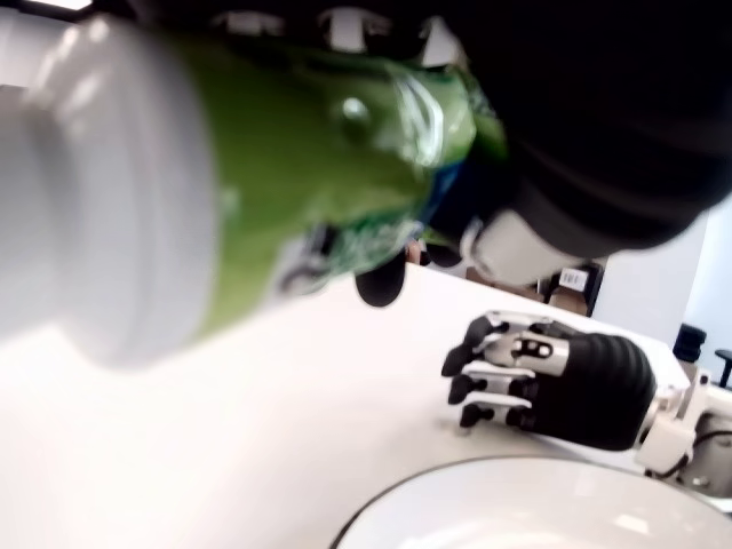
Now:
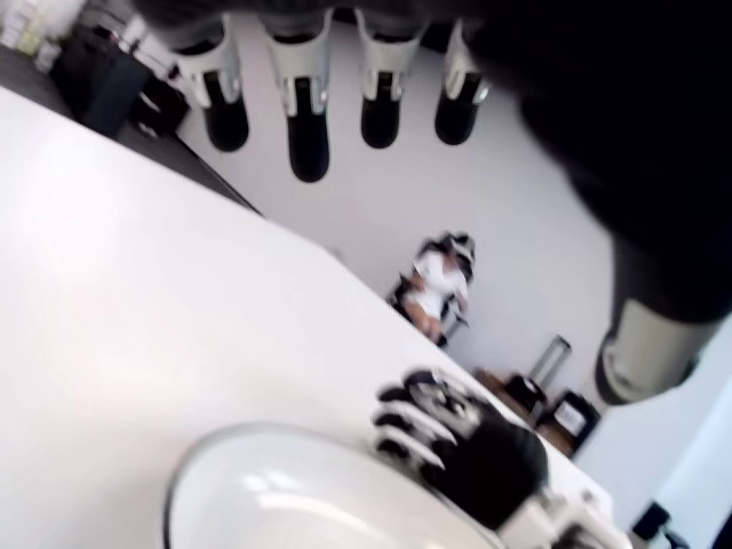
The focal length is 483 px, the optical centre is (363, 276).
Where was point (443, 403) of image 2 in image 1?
[520, 350]
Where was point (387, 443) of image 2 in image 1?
[475, 419]
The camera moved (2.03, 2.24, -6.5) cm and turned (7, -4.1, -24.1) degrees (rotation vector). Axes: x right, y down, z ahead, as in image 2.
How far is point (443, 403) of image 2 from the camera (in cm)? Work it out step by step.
Match in image 1: (520, 350)
Lens distortion: too large to triangulate
Estimated depth ~ 29.0 cm
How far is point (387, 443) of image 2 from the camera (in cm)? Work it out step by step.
Match in image 1: (475, 419)
Lens distortion: too large to triangulate
Estimated depth ~ 30.7 cm
